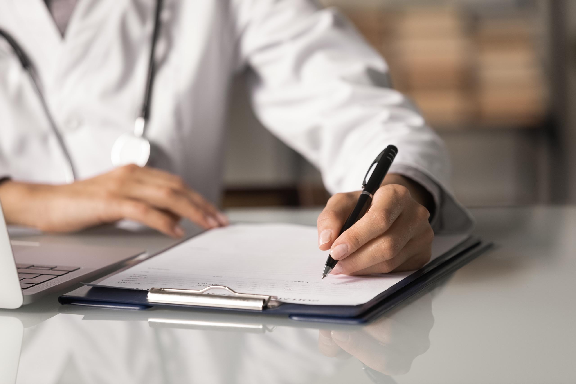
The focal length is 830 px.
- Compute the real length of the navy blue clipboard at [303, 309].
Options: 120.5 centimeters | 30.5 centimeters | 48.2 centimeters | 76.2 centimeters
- 30.5 centimeters
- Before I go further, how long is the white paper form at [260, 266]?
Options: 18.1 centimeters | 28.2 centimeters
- 28.2 centimeters
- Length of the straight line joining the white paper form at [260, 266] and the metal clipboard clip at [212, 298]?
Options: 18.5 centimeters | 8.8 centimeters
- 8.8 centimeters
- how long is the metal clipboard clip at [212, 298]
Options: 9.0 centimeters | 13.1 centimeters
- 9.0 centimeters
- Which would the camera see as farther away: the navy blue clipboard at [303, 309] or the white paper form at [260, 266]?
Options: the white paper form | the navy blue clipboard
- the white paper form
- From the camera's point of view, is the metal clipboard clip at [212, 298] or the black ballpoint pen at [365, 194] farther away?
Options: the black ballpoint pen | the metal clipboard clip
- the black ballpoint pen
